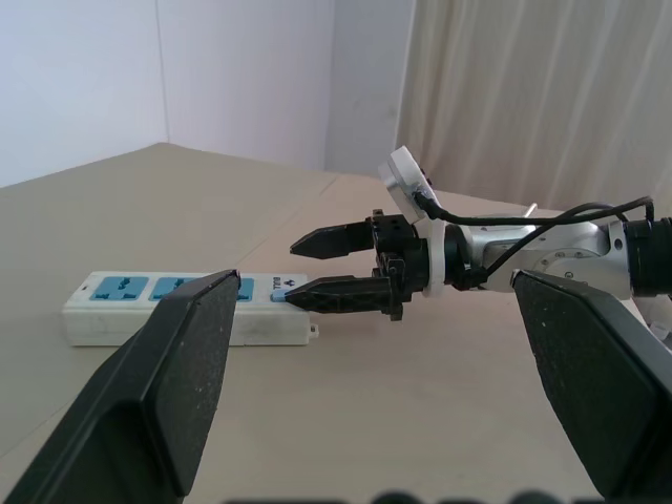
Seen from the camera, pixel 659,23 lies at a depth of 47.8 inches.
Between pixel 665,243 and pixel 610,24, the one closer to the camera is pixel 665,243.
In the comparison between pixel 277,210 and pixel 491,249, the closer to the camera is pixel 491,249.
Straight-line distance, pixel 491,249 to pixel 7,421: 13.2 inches.
